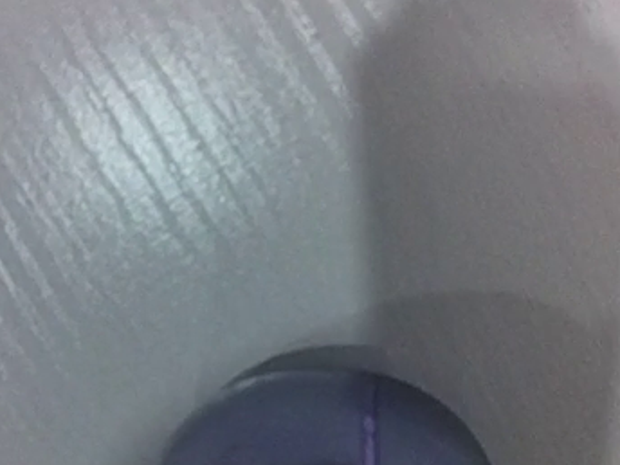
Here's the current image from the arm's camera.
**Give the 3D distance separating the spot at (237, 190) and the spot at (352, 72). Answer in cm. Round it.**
2 cm

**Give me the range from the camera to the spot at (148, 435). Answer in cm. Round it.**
8 cm

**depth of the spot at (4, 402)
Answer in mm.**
84 mm

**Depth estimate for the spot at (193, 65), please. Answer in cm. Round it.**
8 cm

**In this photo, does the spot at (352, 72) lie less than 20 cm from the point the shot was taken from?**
yes

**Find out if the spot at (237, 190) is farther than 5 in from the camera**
no

